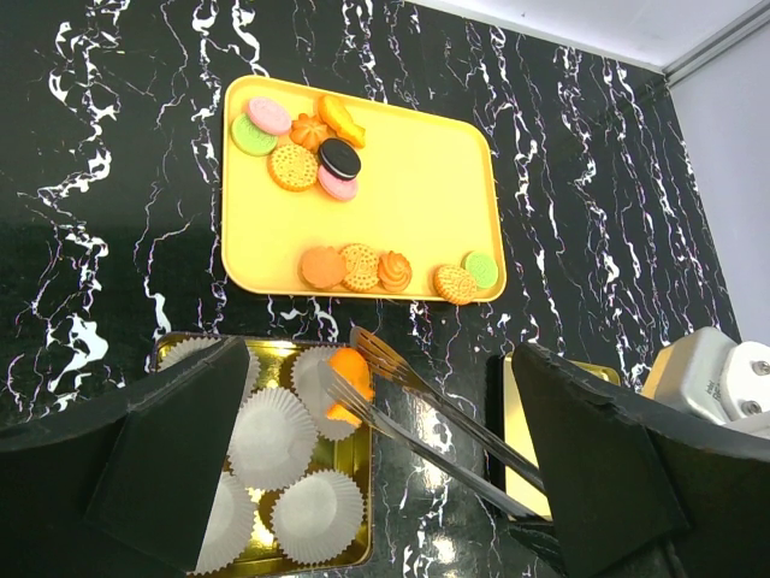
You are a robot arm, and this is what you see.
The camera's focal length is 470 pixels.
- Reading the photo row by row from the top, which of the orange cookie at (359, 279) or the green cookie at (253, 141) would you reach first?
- the green cookie
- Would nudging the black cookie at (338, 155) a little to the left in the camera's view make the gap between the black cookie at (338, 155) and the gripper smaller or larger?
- larger
